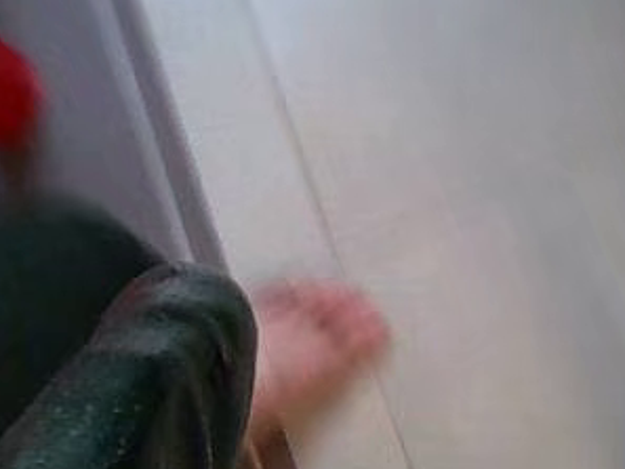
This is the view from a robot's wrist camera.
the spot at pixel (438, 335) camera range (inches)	24.5
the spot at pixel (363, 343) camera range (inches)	24.8
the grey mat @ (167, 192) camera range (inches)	27.4
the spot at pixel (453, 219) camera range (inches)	24.8
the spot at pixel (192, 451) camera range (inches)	3.1
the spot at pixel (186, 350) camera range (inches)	3.2
